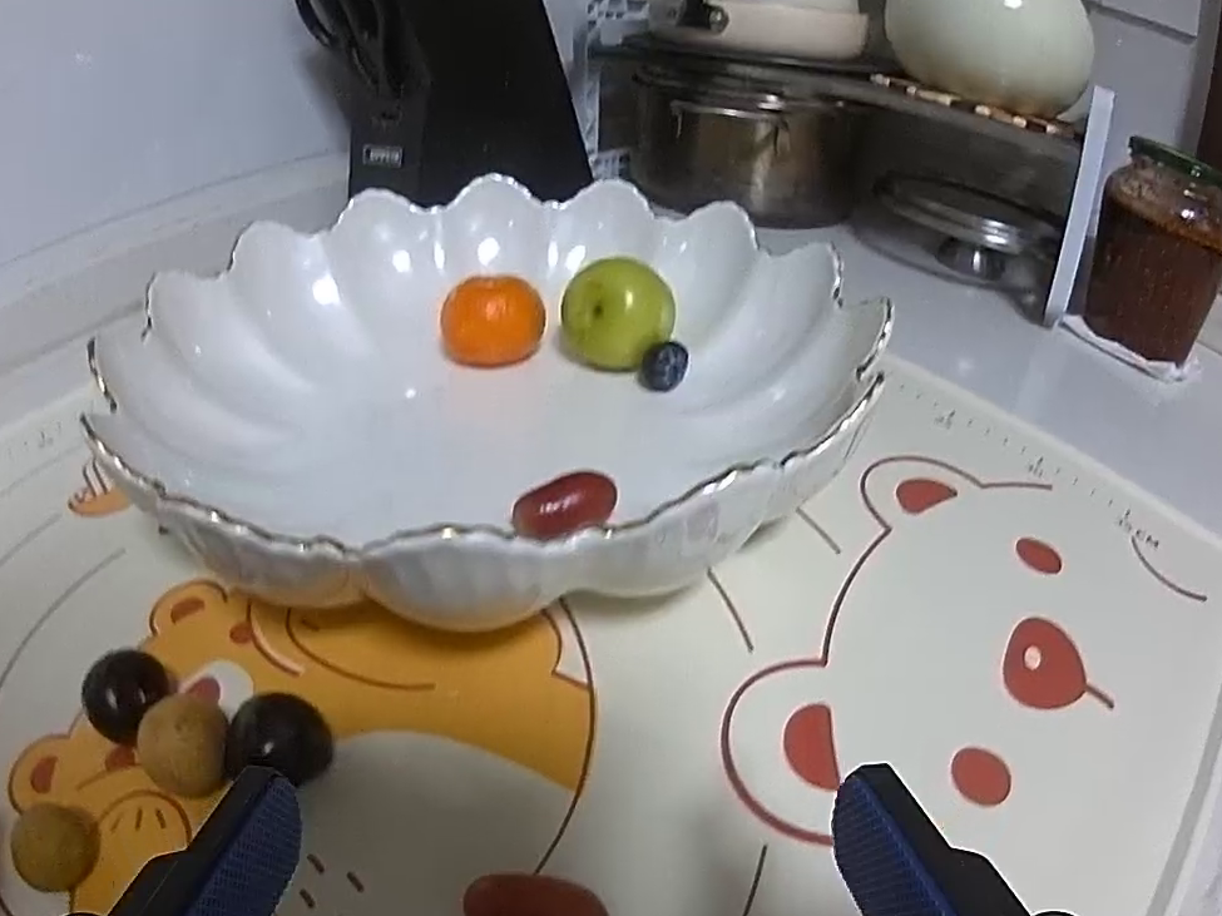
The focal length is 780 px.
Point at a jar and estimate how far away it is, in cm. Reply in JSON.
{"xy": [1163, 227], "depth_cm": 34.0}
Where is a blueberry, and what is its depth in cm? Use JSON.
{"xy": [662, 367], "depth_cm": 30.7}
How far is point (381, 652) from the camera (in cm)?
22.4
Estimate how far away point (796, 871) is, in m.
0.17
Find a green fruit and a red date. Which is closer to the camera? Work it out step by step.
Green fruit: pixel (619, 300), depth: about 30.6 cm
Red date: pixel (564, 504), depth: about 23.8 cm
Depths: 23.8 < 30.6
Answer: red date
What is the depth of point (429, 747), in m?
0.20
